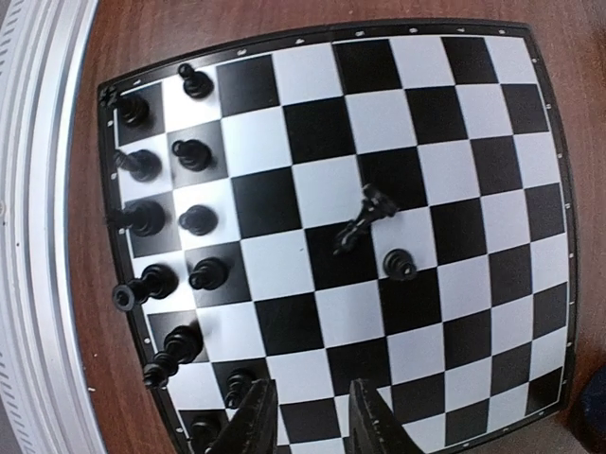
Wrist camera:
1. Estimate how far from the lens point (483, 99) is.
about 15.4 cm
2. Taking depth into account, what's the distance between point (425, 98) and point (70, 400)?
about 32.5 cm
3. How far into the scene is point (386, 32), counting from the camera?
about 15.3 cm
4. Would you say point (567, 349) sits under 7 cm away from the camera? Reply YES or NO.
NO
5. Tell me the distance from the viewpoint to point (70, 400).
about 17.9 cm
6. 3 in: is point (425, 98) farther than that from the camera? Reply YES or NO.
YES
